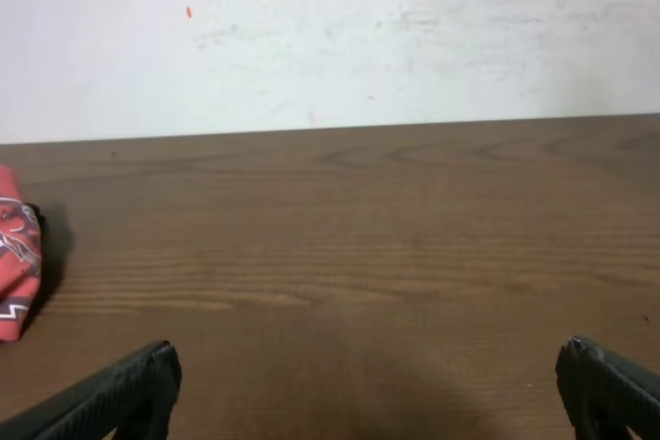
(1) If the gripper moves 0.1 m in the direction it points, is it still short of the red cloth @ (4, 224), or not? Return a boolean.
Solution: true
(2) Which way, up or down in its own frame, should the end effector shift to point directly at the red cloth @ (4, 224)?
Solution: down
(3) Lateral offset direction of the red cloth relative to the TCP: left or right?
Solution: left
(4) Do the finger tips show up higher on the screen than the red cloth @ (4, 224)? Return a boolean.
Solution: false
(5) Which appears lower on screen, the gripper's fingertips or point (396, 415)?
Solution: point (396, 415)
